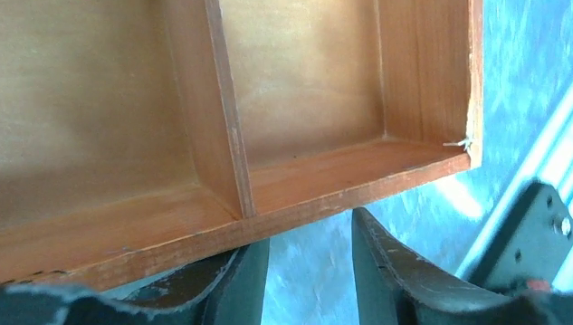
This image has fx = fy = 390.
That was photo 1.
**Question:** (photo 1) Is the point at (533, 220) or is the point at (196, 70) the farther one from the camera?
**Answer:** point at (533, 220)

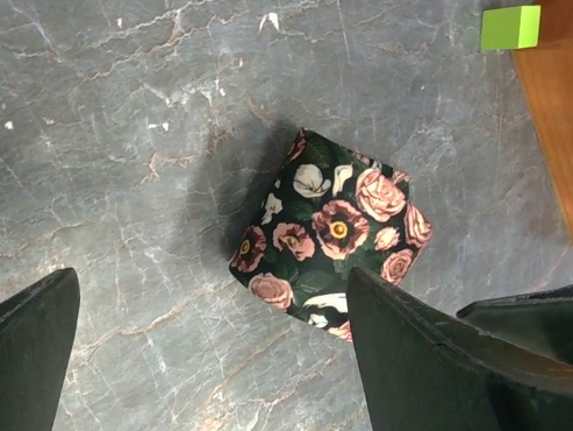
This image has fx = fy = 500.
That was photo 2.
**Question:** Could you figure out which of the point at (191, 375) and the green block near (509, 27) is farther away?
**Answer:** green block near (509, 27)

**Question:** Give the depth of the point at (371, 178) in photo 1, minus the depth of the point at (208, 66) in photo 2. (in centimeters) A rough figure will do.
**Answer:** -9

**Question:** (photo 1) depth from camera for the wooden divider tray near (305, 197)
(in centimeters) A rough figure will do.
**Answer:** 11

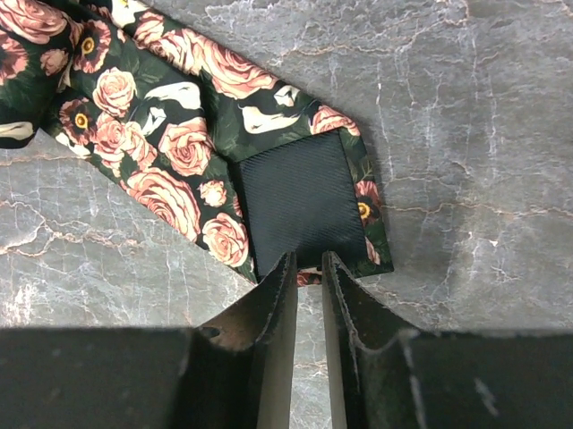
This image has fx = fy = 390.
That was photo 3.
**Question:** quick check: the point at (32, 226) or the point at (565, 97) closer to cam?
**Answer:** point at (565, 97)

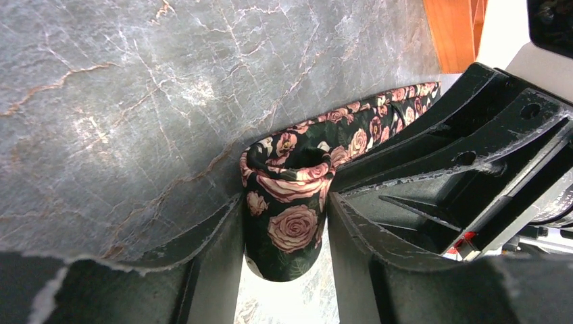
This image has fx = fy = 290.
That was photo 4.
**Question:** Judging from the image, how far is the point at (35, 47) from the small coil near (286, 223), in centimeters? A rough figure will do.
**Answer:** 10

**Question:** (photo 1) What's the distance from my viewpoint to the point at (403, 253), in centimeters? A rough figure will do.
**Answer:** 10

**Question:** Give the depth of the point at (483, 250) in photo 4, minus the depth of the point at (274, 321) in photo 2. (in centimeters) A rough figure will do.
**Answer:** -10

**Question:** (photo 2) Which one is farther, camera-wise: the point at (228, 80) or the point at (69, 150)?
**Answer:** point at (228, 80)

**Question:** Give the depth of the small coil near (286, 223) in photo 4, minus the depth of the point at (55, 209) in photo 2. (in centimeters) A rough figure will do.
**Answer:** -5

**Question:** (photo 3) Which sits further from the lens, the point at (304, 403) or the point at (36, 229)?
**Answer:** point at (36, 229)

